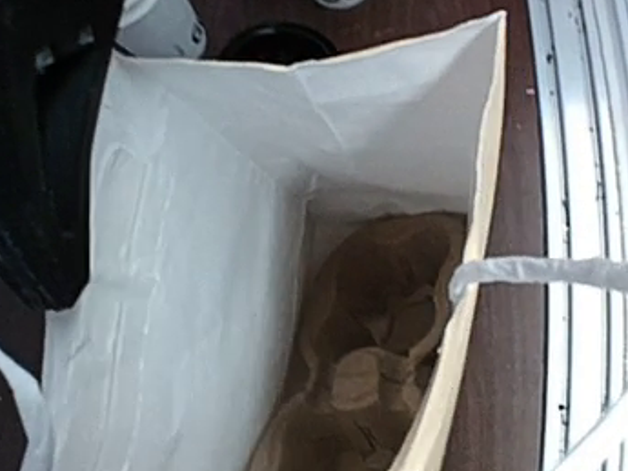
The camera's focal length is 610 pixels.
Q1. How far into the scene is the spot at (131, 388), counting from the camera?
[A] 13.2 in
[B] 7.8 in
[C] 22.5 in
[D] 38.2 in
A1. B

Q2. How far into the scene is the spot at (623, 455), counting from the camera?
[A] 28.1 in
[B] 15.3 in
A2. B

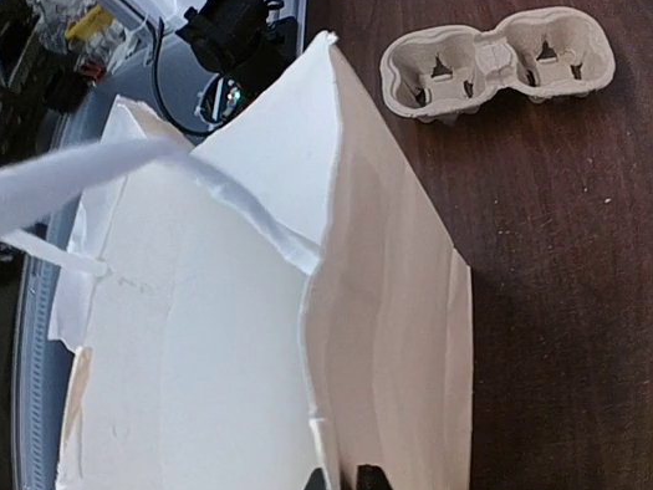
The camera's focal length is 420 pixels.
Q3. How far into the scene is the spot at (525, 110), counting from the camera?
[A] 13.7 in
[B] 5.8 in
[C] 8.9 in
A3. A

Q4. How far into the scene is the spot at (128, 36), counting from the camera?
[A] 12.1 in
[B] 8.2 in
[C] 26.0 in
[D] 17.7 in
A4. C

